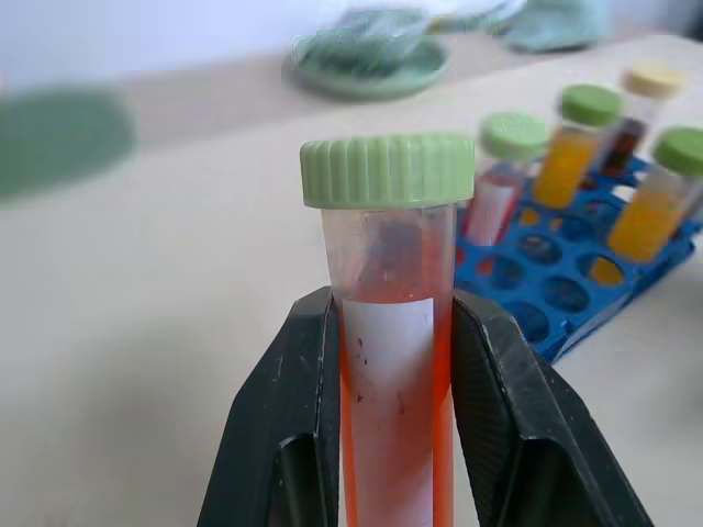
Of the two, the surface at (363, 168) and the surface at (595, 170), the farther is the surface at (595, 170).
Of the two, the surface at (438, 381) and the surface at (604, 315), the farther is the surface at (604, 315).
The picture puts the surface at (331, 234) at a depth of 8.5 centimetres.
